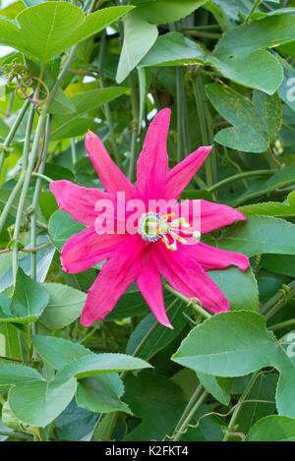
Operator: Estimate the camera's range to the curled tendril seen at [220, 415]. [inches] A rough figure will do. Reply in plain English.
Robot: It's roughly 20 inches from the lens.
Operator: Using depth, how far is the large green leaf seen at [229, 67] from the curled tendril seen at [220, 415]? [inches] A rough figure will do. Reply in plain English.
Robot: Straight line: 8 inches.
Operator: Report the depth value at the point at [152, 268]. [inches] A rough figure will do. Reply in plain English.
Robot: That's 19 inches.
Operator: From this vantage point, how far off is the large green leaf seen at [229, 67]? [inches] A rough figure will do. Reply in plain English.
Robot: About 22 inches.
